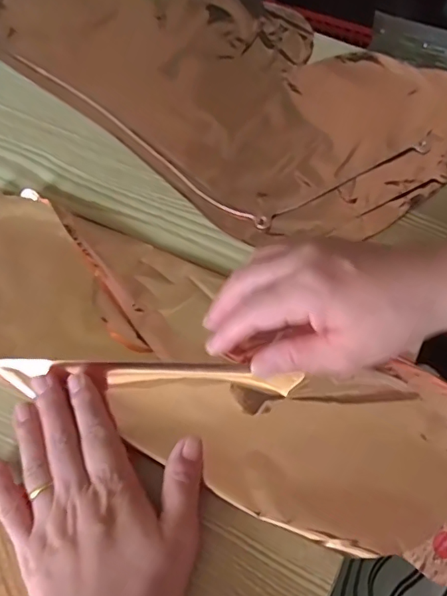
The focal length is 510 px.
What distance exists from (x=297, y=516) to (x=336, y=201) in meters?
0.236

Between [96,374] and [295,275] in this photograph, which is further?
[96,374]

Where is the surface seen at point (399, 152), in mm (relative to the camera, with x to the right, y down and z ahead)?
(147, -120, 417)

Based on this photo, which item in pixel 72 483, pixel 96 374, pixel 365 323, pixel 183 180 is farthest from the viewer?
pixel 183 180

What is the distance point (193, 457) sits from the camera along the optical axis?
29.2 cm

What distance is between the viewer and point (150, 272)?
374 millimetres

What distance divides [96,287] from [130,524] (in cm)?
16.6

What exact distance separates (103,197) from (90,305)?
0.316ft

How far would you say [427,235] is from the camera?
38.0 cm

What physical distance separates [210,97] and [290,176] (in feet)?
0.336

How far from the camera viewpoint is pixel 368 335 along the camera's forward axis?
262 millimetres

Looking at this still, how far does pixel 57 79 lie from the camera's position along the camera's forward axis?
47.0 cm

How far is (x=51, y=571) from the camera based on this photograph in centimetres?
26.3

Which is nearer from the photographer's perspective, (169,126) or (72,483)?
(72,483)

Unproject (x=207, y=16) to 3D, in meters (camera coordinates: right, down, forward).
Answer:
(-0.011, -0.256, 0.490)

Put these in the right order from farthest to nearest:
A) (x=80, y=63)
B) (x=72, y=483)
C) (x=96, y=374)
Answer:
(x=80, y=63) > (x=96, y=374) > (x=72, y=483)

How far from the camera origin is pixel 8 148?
0.440 meters

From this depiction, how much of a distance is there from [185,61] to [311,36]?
12.0cm

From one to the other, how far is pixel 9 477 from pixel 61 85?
0.326 m

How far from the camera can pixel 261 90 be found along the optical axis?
0.453m

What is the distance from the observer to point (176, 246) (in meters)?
0.389

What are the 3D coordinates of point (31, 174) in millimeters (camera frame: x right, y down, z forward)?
(-148, -95, 427)

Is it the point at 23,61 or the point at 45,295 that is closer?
the point at 45,295
